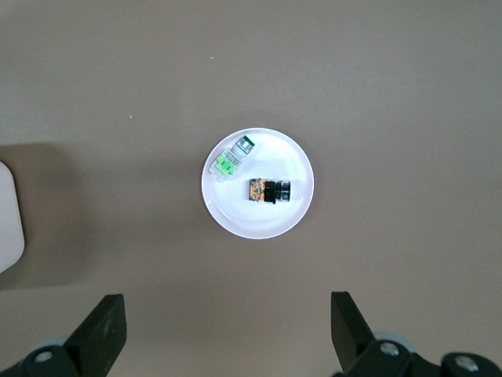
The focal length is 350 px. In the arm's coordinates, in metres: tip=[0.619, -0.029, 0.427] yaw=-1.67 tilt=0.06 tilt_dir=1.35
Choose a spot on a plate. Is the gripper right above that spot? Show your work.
Plate: pixel (258, 225)
Going straight down, the gripper lands at: (257, 180)
Error right in the image ≈ 0.000 m
Error up in the image ≈ -0.078 m
Image right, in the arm's axes = (cos(yaw), sin(yaw)) = (cos(-1.67), sin(-1.67)) = (-0.099, -0.995)
Image up, in the arm's axes = (-sin(yaw), cos(yaw)) = (0.995, -0.099)
Move = error right * image right + error up * image up = 0.000 * (-0.099, -0.995) + (-0.078) * (0.995, -0.099) = (-0.078, 0.008) m
New position = tip + move = (0.619, -0.029) + (-0.078, 0.008) = (0.541, -0.021) m
Length of the move = sqrt((-0.078)^2 + 0.008^2) = 0.078 m
Lined up (within 0.02 m)? 0.078 >= 0.02, so no
